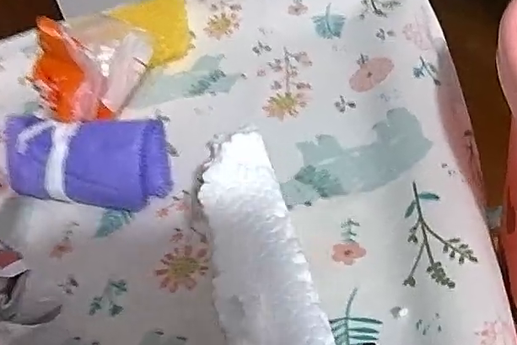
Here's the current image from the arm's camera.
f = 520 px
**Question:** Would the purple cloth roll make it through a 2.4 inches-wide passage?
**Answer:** Yes.

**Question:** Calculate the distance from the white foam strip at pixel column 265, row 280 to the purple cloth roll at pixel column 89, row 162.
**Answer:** ~4.2 inches.

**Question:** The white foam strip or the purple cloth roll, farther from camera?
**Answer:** The purple cloth roll.

